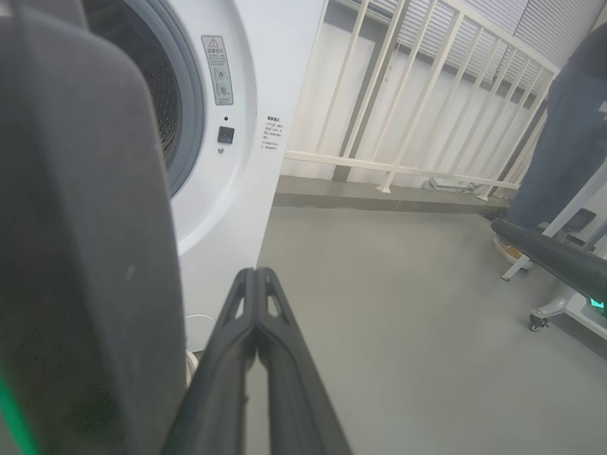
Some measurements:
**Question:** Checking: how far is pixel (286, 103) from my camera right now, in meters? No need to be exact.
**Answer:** 0.41 meters from the camera.

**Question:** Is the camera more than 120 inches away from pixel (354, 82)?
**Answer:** No.

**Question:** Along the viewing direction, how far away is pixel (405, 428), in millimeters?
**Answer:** It's roughly 618 millimeters from the lens.

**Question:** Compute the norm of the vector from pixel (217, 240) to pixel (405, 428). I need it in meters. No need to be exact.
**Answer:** The distance is about 0.50 meters.

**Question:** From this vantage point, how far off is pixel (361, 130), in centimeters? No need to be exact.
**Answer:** Estimated at 144 centimeters.

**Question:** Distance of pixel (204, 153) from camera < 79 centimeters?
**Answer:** Yes.

